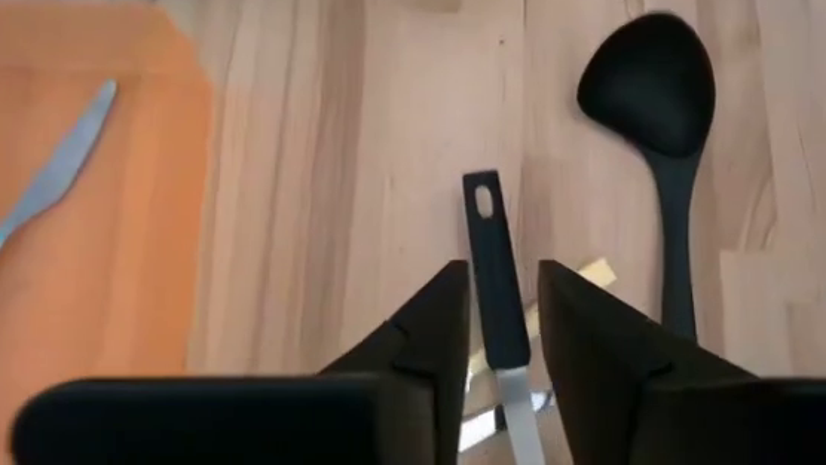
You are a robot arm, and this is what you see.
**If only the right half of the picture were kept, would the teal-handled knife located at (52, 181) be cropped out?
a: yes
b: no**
a: yes

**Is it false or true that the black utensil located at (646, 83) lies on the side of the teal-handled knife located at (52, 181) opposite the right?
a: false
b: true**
a: false

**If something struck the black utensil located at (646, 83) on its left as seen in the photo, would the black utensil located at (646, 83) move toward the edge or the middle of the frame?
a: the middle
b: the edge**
b: the edge

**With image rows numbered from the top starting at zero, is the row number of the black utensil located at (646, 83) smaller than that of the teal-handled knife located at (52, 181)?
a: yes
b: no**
a: yes

